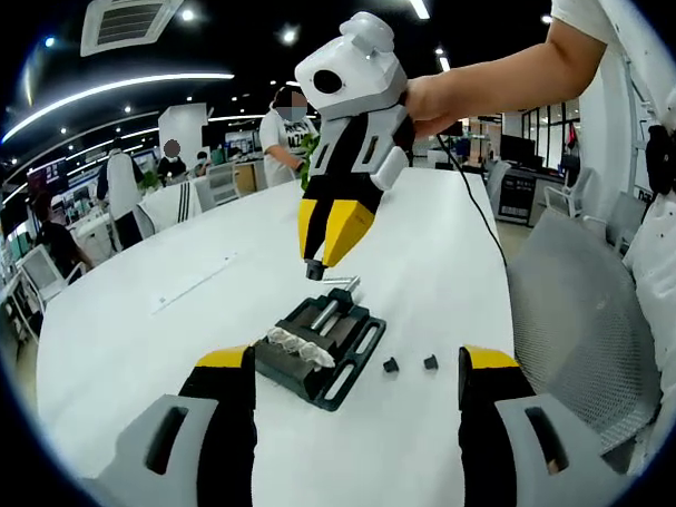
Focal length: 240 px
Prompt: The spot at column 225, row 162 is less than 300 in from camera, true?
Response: yes

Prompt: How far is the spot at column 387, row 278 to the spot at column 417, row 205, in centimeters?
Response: roughly 50.5 cm

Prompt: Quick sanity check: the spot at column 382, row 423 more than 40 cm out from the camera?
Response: no

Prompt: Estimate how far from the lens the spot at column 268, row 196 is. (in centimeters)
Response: It's about 115.6 cm away.

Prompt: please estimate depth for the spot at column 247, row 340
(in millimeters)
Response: Around 308 mm.

